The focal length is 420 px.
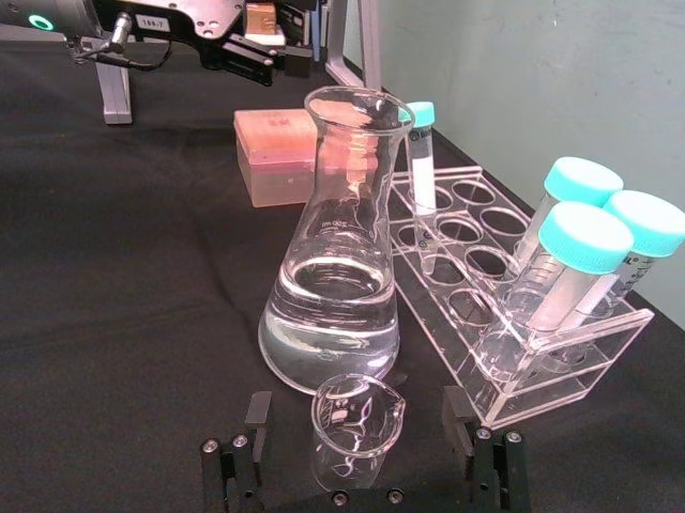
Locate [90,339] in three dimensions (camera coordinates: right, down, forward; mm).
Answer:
(-147, 48, 245)

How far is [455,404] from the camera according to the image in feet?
0.483

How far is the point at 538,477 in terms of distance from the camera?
0.706 ft

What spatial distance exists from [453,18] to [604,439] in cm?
101.8

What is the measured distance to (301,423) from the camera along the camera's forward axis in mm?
220

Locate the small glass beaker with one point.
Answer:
(355, 426)

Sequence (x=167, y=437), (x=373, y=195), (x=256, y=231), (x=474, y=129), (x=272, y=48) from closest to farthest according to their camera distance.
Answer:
(x=373, y=195) < (x=167, y=437) < (x=272, y=48) < (x=256, y=231) < (x=474, y=129)

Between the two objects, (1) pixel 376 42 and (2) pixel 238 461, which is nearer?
(2) pixel 238 461

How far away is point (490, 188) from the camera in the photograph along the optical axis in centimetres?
30.2

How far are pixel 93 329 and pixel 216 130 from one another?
28.2 centimetres

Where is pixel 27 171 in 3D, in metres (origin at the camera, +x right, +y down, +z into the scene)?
(-0.277, -0.076, 0.368)

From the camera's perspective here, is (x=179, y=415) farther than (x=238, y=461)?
Yes

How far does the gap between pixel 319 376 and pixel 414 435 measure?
0.197 feet

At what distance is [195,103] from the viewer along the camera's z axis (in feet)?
1.684

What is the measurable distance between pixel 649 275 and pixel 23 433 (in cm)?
81.8

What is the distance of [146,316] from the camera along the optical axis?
0.262m

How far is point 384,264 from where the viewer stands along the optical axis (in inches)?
8.52

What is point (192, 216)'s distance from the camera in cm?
34.4
